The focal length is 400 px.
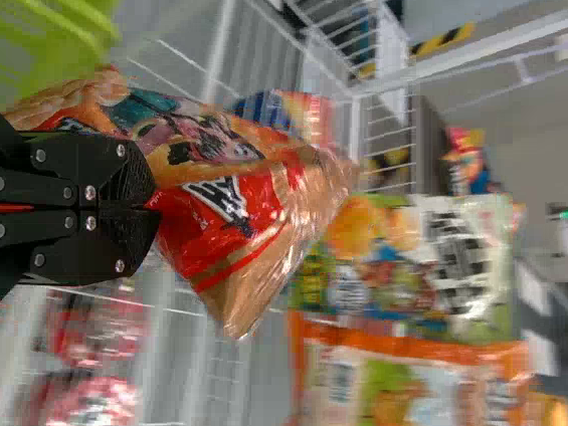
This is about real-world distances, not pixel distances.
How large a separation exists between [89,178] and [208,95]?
26.3cm

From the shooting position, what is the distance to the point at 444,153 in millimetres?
1419

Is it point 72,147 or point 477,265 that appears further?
point 477,265

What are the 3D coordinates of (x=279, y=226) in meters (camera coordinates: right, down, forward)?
(-0.002, 0.007, 0.198)

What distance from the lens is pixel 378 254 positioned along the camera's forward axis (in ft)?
1.311

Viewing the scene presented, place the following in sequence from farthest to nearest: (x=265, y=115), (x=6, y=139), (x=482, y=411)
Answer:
1. (x=265, y=115)
2. (x=482, y=411)
3. (x=6, y=139)

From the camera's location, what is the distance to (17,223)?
0.341 feet

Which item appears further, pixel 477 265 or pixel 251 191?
pixel 477 265

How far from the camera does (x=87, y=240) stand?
134 millimetres

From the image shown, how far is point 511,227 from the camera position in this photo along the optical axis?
0.418 meters

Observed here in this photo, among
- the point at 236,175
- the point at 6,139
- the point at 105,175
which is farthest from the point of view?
the point at 236,175

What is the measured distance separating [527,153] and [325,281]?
169.7cm

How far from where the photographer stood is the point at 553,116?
5.025 ft

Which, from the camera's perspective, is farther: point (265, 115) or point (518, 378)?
point (265, 115)

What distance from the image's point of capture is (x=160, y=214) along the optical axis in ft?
0.584

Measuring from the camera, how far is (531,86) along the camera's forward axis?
1.551 meters

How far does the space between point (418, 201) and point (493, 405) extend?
197 mm

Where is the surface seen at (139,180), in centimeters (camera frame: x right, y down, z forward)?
(-5.8, -1.3, 15.9)

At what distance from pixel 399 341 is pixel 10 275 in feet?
1.109

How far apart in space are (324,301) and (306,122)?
24.7 cm

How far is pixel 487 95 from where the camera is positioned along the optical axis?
1.665m

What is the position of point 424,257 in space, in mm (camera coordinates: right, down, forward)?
(140, 44, 392)

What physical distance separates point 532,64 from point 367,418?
1679mm
